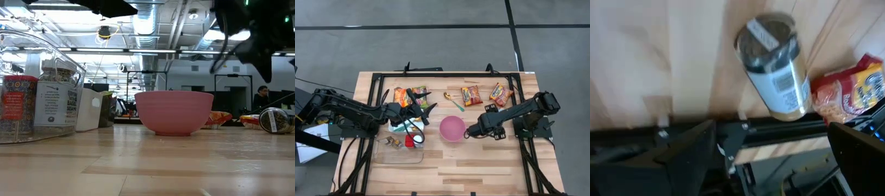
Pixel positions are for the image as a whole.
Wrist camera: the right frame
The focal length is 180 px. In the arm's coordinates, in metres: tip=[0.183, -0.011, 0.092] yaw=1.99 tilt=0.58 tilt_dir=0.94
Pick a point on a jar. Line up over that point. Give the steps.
Jar: at (772, 68)
Spot straight below the gripper: (744, 62)
Gap right in the image ≈ 0.020 m
Gap up in the image ≈ 0.001 m
Image right, in the arm's axes = (cos(yaw), sin(yaw)) = (cos(1.99), sin(1.99)) = (-0.407, 0.913)
Image up, in the arm's axes = (-sin(yaw), cos(yaw)) = (-0.913, -0.407)
Move = gap right * image right + gap up * image up = 0.020 * (-0.407, 0.913) + 0.001 * (-0.913, -0.407) = (-0.009, 0.018) m
Target = tip + move = (0.183, -0.011) + (-0.009, 0.018) = (0.174, 0.007) m
Length of the move = sqrt((-0.009)^2 + 0.018^2) = 0.02012 m
Lined up already (within 0.02 m)? 0.02012 >= 0.02, so no
